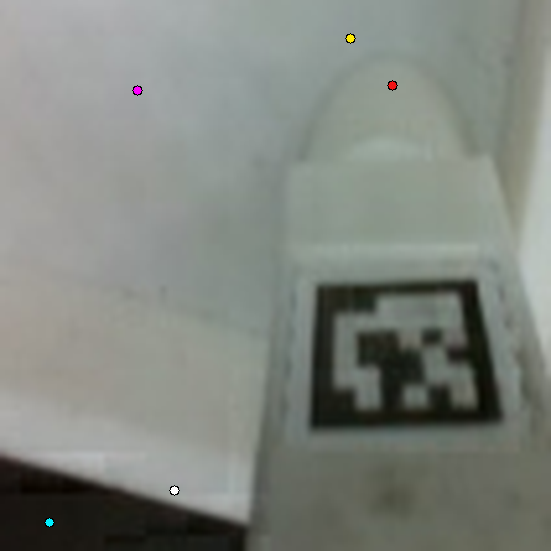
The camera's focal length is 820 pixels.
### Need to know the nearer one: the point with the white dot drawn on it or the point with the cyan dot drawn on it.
The point with the white dot drawn on it

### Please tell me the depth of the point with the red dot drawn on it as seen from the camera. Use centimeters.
14.2 centimeters

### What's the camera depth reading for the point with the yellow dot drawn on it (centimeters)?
14.5 centimeters

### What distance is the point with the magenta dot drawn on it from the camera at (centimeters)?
15.3 centimeters

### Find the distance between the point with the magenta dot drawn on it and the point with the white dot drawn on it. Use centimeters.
4.2 centimeters

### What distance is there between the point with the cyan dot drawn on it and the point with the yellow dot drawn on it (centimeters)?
8.6 centimeters

